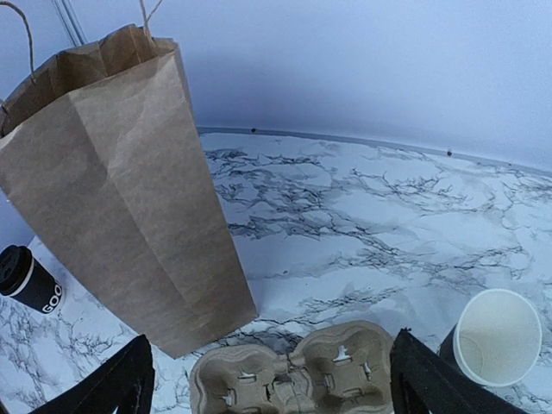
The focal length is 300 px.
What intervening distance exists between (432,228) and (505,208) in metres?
0.145

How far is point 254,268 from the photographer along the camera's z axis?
40.0cm

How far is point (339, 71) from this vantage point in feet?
1.558

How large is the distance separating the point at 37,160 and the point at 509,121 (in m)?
0.619

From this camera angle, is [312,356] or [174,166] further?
[312,356]

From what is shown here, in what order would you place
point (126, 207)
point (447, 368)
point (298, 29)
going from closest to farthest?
point (447, 368) < point (126, 207) < point (298, 29)

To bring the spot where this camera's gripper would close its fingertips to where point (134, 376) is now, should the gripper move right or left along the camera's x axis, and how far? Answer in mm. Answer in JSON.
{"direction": "left", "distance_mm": 44}

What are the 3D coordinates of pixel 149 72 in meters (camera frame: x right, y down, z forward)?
(-0.061, -0.068, 0.134)

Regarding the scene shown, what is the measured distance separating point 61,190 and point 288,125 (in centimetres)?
52.3

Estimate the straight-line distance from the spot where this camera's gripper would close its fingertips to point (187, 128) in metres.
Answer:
0.129

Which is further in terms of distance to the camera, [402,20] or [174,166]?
[402,20]

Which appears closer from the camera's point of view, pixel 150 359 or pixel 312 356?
pixel 150 359

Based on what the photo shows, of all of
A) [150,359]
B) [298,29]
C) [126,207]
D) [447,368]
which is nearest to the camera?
[447,368]

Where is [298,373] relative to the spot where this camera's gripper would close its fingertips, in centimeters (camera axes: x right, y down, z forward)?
(2.8, 11.3, 16.3)

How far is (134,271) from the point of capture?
0.206 metres

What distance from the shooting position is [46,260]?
19.43 inches

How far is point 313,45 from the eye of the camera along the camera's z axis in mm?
453

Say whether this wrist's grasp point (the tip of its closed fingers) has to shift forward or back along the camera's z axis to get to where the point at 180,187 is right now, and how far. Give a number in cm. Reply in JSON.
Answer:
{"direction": "forward", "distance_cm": 9.3}

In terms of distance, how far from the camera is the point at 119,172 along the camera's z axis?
15.7 cm

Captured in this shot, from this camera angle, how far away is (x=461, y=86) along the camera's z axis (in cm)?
39.5

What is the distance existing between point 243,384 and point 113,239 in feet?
0.742

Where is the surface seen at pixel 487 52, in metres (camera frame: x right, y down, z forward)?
(0.337, -0.235, 0.331)

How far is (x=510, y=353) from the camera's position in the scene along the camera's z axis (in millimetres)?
191

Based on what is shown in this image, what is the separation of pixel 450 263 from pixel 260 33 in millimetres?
478

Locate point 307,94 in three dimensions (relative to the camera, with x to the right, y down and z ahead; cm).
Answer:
(7.3, -20.9, 53.7)

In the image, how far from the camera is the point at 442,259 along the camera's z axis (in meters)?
0.347

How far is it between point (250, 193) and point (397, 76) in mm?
320
